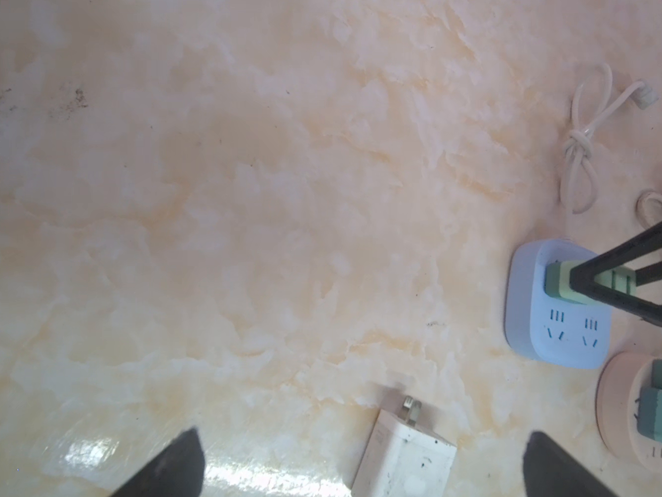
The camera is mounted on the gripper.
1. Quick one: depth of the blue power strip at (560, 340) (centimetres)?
25.6 centimetres
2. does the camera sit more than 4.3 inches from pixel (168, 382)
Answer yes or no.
yes
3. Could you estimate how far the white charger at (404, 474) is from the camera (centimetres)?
20.5 centimetres
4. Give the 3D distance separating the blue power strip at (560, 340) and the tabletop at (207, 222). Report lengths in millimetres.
283 millimetres
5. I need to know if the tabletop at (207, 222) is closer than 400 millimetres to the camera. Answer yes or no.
yes
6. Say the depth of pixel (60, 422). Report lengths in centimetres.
18.6 centimetres
